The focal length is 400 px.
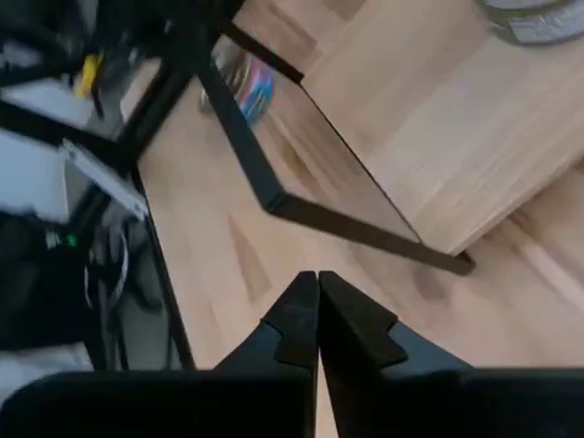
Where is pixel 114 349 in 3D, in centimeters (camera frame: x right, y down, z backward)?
(-98.8, 72.8, -215.9)

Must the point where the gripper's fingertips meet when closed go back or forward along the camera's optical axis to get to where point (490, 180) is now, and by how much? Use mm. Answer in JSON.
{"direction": "forward", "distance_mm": 107}

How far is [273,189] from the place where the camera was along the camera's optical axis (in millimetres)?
129

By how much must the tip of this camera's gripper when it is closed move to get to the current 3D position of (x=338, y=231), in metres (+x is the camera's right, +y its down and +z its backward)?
(0.009, -0.014, -0.040)

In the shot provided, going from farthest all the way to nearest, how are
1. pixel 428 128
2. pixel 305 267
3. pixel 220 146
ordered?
pixel 220 146, pixel 305 267, pixel 428 128

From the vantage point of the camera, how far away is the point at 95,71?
34.6 cm

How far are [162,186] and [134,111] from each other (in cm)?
16.5

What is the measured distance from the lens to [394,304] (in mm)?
283

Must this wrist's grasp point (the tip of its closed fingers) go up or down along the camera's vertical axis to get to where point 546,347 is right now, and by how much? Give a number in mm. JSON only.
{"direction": "down", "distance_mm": 52}

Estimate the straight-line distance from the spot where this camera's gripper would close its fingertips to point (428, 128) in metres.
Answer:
0.176

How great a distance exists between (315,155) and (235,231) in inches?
4.79

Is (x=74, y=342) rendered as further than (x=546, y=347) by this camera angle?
Yes

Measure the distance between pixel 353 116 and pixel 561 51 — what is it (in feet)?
0.420

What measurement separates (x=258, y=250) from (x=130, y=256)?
6.661ft

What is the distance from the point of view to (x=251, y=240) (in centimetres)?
40.0

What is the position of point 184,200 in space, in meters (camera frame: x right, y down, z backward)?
(-0.139, -0.024, -0.505)

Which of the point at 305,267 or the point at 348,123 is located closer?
the point at 348,123

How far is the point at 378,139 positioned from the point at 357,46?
3.40 inches

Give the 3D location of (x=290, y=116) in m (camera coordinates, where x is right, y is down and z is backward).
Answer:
(-0.002, -0.106, -0.407)

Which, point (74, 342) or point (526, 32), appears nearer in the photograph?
point (526, 32)

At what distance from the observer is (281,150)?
40.3 centimetres

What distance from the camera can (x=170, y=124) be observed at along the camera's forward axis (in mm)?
581

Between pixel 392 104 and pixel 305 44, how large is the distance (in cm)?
18.8

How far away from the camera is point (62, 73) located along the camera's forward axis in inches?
19.44

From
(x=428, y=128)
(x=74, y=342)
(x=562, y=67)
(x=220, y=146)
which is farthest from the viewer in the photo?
(x=74, y=342)

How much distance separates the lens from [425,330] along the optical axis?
26.4 centimetres

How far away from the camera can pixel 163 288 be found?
48.6 centimetres
